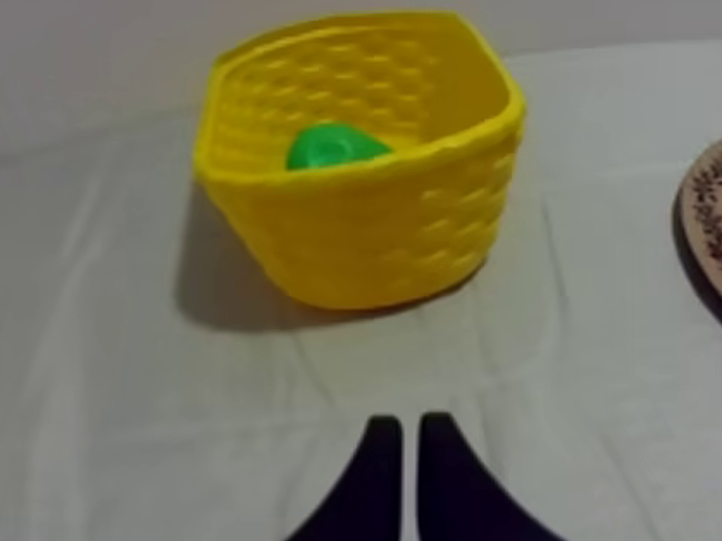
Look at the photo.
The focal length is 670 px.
**Next, the distance between the spot at column 714, row 524 and the yellow basket located at column 374, row 224.
A: 23.1 cm
B: 60.3 cm
C: 14.3 cm
D: 37.4 cm**
A: 23.1 cm

**camera to the yellow basket located at column 374, row 224 distance pls
A: 89.1 cm
B: 56.2 cm
C: 141.4 cm
D: 35.4 cm**
D: 35.4 cm

**Depth of the spot at column 714, row 524 from the viewer?
A: 26.6 cm
B: 43.2 cm**
A: 26.6 cm

**How far from the camera would you say the pear located at column 335, row 147 is?
A: 90.7 cm
B: 45.8 cm
C: 64.5 cm
D: 32.6 cm**
B: 45.8 cm

**What depth does the camera see the spot at column 4, row 517 at?
A: 9.1 cm
B: 32.6 cm
C: 61.9 cm
D: 17.2 cm**
B: 32.6 cm

**From where this photo was taken, how far away is the spot at column 145, row 410?
A: 81.3 cm
B: 175.4 cm
C: 17.5 cm
D: 37.7 cm**
D: 37.7 cm

**Depth to the spot at column 307, row 54, please.
A: 51.4 cm
B: 76.8 cm
C: 34.5 cm**
A: 51.4 cm

**How far back from the lens is the spot at column 183, row 259?
A: 32.2 cm
B: 48.7 cm
C: 73.6 cm
D: 21.3 cm**
B: 48.7 cm

